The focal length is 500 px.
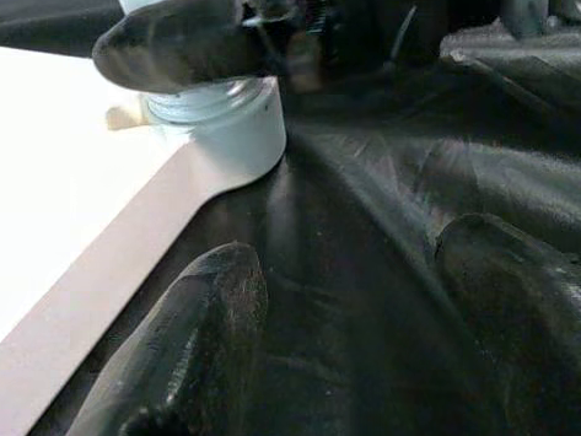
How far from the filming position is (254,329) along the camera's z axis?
9.8 cm

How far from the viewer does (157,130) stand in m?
0.187

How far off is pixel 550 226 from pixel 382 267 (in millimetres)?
58

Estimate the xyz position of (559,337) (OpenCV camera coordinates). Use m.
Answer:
(0.035, 0.016, 0.064)

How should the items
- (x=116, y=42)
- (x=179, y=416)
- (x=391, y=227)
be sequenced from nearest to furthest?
(x=179, y=416), (x=116, y=42), (x=391, y=227)

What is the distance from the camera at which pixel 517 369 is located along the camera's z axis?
2.89 inches

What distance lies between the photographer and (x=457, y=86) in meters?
0.223

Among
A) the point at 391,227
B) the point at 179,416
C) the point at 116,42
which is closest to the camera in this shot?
the point at 179,416

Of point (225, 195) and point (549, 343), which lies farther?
point (225, 195)

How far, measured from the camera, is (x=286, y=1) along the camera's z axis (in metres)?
0.111

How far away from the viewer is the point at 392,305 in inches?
6.15

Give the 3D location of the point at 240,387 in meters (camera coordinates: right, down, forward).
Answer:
(-0.008, 0.027, 0.082)

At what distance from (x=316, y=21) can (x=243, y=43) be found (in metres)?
0.019

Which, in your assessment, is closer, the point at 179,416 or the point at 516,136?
the point at 179,416

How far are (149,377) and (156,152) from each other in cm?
12.8

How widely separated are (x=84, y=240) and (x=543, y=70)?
202 millimetres

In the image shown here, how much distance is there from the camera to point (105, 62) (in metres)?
0.136

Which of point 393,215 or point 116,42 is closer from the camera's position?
point 116,42

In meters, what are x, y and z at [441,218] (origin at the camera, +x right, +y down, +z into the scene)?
(0.054, 0.000, 0.175)

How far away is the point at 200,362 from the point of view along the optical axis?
0.217ft

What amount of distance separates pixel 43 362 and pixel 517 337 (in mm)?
122

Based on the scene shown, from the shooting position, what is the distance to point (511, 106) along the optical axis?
0.207 m
